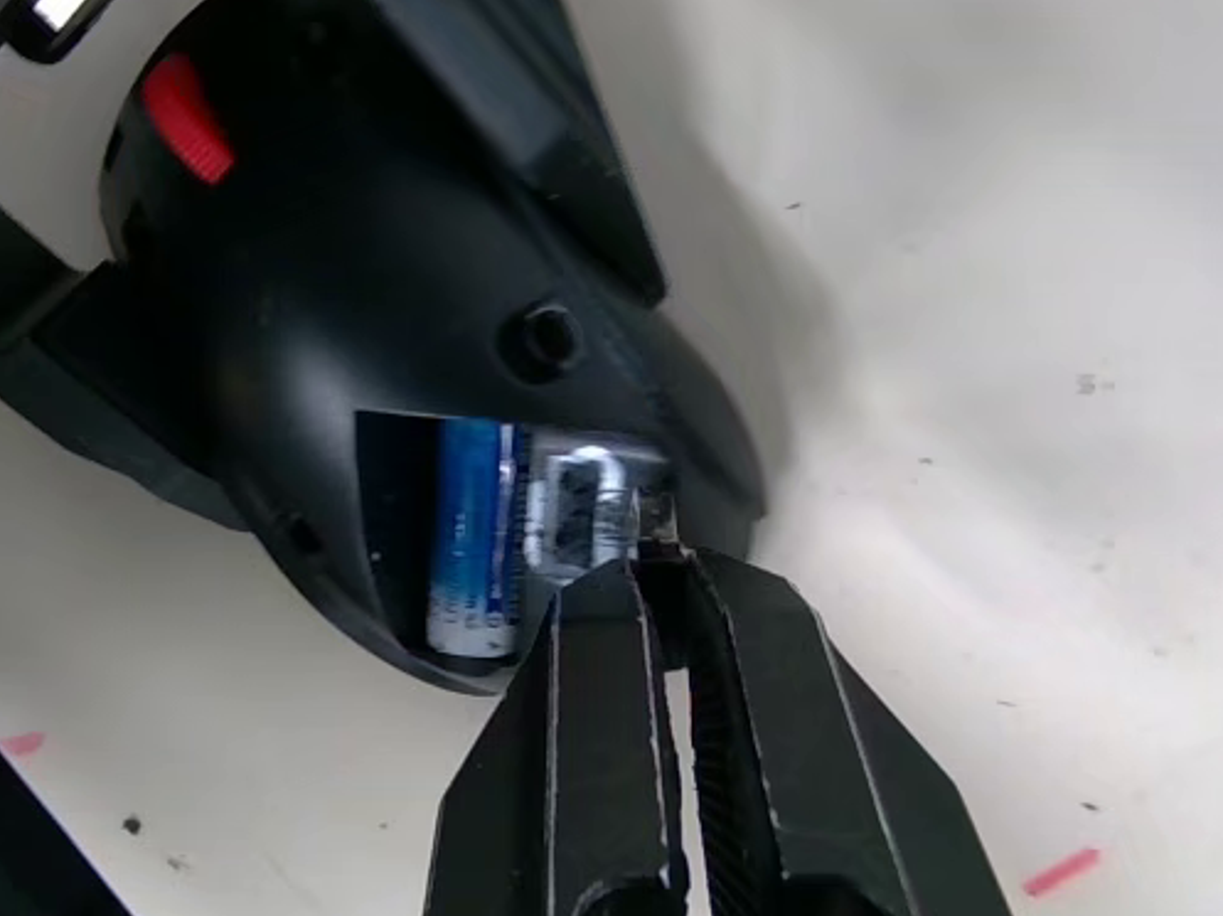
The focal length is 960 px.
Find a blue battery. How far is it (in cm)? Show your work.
Pixel: (473, 606)
Edge pixels: (433, 536), (519, 542)
Apparent size = √((519 − 433)² + (542 − 536)²) = 86 px
Real size ≈ 1.2 cm
Distance from the camera = focal length × real size / apparent size = 960 × 1.2 / 86 = 13.4 cm
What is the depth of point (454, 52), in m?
0.109
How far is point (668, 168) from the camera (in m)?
0.129
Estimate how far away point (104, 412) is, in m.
0.129
